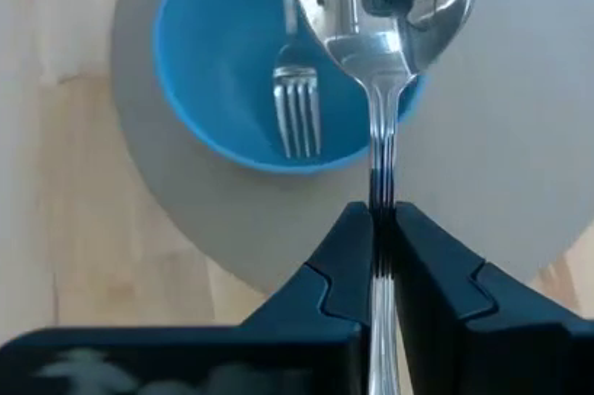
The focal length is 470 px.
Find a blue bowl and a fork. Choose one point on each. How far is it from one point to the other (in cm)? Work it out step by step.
Blue bowl: at (220, 28), depth ≈ 29.2 cm
Fork: at (294, 77), depth ≈ 30.4 cm
Difference in the image plane ≈ 5.3 cm
Depth difference = 30.4 − 29.2 = 1.2 cm
Total distance = √(difference in the image plane² + depth difference²) = √(5.3² + 1.2²) = 5.4 cm
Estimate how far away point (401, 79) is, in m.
0.099
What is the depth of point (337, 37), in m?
0.096
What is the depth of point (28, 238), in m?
0.284
